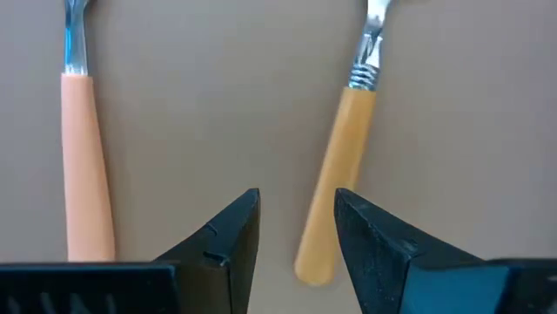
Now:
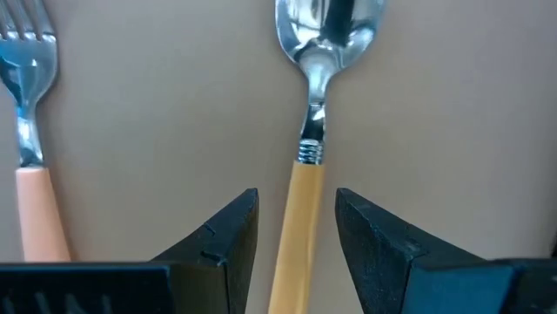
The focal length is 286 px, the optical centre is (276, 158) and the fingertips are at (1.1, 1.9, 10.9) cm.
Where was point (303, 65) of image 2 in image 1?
out of view
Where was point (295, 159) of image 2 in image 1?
[345, 85]
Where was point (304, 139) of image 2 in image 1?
[357, 63]
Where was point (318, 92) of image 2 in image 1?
[376, 20]
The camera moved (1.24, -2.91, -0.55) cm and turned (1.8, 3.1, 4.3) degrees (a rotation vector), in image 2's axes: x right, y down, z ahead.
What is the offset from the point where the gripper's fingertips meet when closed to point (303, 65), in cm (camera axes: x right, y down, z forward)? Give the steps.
Same point in image 1: out of view, so can't triangulate
Depth by eye ≈ 11.5 cm
Right of the camera = (x - centre x) × depth / focal length = (303 - 276) × 11.5 / 286 = 1.1 cm
Down from the camera = (y - centre y) × depth / focal length = (65 - 158) × 11.5 / 286 = -3.7 cm
From the fingertips = (right, down, depth) - fingertips = (1.1, -3.7, 11.5) - (1.1, 1.9, 10.9) = (0.0, -5.6, 0.6) cm
If I closed now, would that point be between the fingertips? no
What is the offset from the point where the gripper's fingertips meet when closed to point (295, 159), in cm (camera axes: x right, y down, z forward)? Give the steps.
Same point in image 1: (345, 85)
Lens distortion: small
With the camera's turn undone = (345, 85) rotated by (-1.8, -3.1, -4.3) degrees = (323, 91)
Disparity in y = 91 - 159 = -68 px
Pixels from centre = 91 - 158 = -67 px
Depth = (focal length × move down - pixels from centre × move ahead) / disparity = (286 × (-2.91) - (-67) × (-0.55)) / (-68) = (-832.26 - 36.85) / (-68) = -869.11 / (-68) = 12.8 cm
Right of the camera = (x - centre x) × depth / focal length = (295 - 276) × 12.8 / 286 = 0.9 cm
Down from the camera = (y - centre y) × depth / focal length = (159 - 158) × 12.8 / 286 = 0.0 cm
From the fingertips = (right, down, depth) - fingertips = (0.9, 0.0, 12.8) - (1.1, 1.9, 10.9) = (-0.2, -1.9, 1.9) cm
If I closed now, would that point be between the fingertips? no
